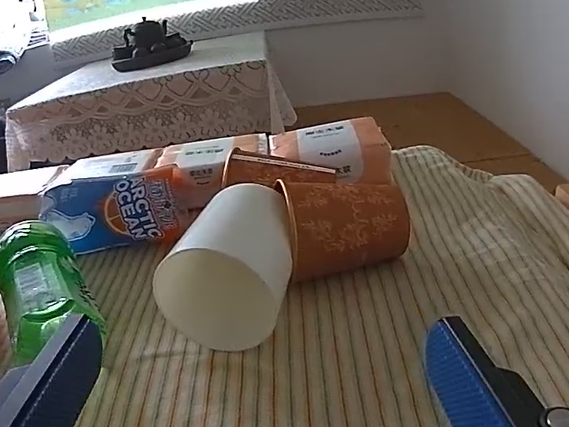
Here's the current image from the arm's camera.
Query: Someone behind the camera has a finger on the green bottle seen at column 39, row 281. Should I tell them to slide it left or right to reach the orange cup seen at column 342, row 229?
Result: Right.
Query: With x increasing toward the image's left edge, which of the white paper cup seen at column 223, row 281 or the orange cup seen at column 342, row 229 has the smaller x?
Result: The orange cup.
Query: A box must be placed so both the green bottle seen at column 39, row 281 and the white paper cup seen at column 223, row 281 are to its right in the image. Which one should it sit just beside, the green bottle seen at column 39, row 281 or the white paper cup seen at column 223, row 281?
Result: The green bottle.
